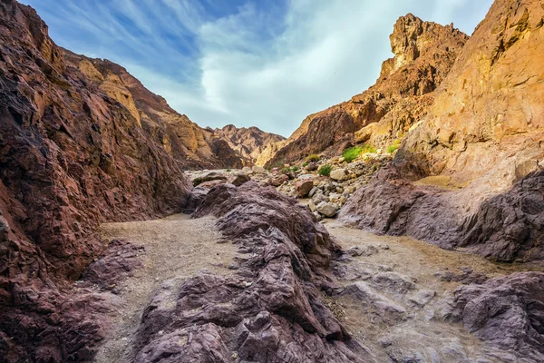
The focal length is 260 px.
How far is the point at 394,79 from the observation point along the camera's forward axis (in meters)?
32.0

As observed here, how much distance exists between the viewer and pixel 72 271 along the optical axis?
287 centimetres

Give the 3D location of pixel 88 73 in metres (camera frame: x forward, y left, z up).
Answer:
(28.84, 20.64, 12.08)

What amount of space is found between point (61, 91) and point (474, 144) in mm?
9406

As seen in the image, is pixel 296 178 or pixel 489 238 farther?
pixel 296 178

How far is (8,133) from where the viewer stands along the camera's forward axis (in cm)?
279

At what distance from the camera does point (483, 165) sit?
6.26 meters

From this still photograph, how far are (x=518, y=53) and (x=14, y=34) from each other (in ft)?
34.1

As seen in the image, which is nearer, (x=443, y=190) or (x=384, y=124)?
(x=443, y=190)

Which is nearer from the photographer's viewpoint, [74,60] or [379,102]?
[379,102]

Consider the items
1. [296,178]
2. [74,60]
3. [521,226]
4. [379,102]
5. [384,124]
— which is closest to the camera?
[521,226]

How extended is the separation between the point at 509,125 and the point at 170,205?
8345 mm

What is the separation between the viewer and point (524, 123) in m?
5.64

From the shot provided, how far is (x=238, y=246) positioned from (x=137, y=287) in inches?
55.7

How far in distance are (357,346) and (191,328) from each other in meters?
1.89

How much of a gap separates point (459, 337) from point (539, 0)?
782 cm

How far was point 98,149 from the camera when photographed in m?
4.64

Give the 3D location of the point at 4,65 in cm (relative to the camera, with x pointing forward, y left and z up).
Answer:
(330, 345, 149)

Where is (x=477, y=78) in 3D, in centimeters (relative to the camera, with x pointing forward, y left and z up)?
(721, -577, 289)

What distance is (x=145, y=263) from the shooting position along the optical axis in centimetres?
337

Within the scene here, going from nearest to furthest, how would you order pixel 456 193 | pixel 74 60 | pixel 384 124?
pixel 456 193, pixel 384 124, pixel 74 60

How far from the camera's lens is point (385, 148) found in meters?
16.4

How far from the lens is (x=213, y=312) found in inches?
91.4
